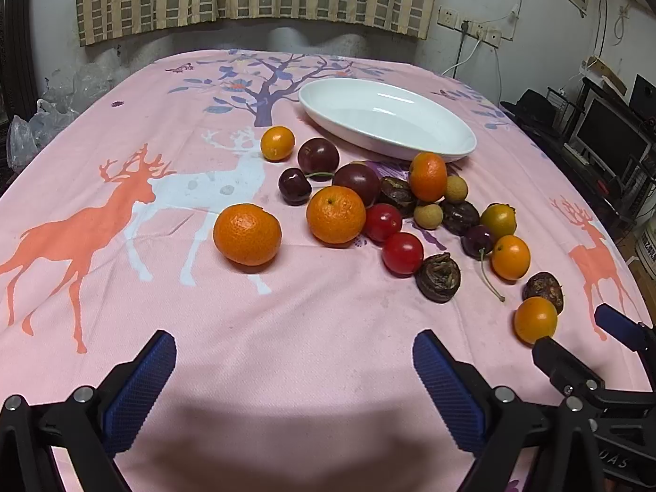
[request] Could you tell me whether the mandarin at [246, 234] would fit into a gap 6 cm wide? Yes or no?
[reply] yes
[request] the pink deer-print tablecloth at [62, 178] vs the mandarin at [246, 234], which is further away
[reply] the pink deer-print tablecloth
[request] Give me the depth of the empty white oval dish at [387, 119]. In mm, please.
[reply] 388 mm
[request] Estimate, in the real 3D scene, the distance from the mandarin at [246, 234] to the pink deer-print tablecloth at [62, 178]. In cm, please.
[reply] 26.7 cm
